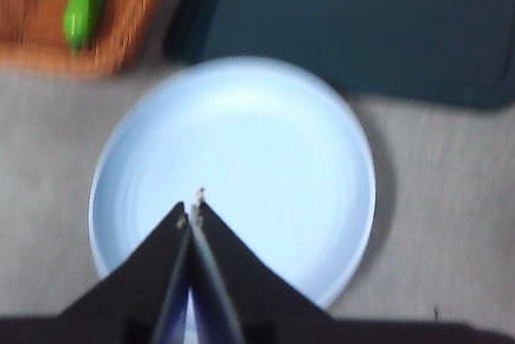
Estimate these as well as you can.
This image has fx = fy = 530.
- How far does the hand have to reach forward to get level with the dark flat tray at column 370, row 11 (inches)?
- 11.5 inches.
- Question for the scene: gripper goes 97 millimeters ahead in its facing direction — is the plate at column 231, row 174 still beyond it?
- Yes.
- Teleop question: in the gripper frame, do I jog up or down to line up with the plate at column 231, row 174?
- Down.
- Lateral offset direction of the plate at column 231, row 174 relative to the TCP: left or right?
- Right.
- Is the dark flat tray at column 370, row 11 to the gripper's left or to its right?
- Right.
